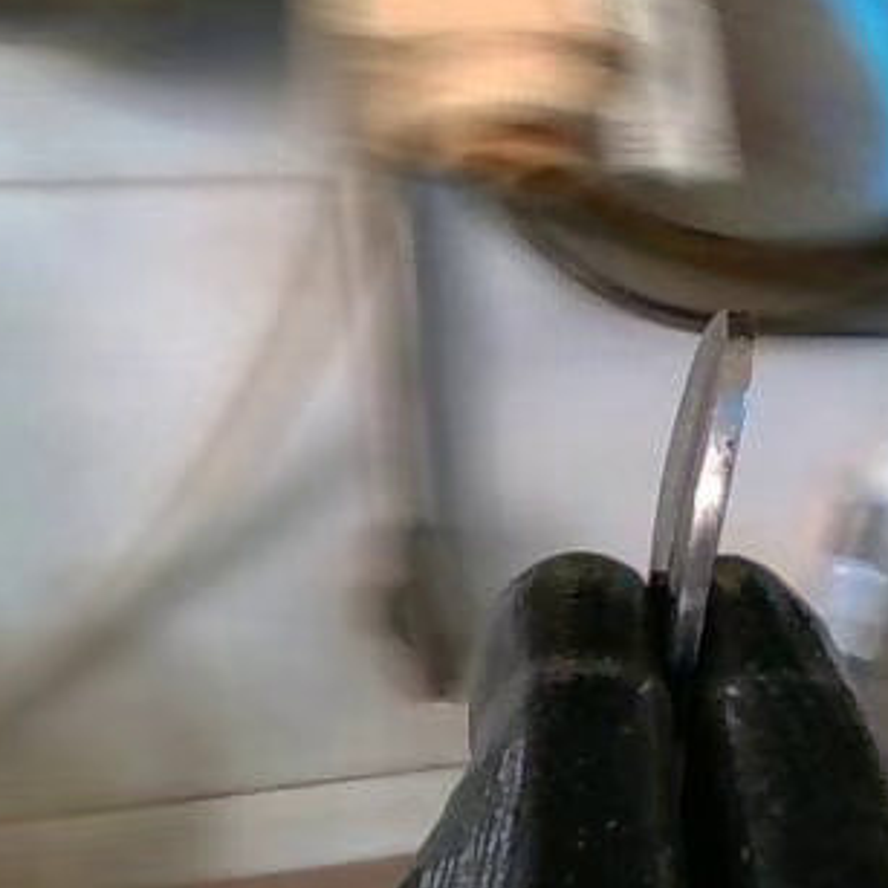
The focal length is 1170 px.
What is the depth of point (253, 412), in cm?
42.6
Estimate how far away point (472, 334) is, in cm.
43.8
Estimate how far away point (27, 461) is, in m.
0.413
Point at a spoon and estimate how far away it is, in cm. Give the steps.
Position in the image: (701, 470)
Edge pixels: (665, 641), (729, 314)
Apparent size = √((729 - 665)² + (641 - 314)²) = 333 px
True size ≈ 2.5 cm
Depth = focal length · true size / apparent size = 1170 · 2.5 / 333 = 8.8 cm
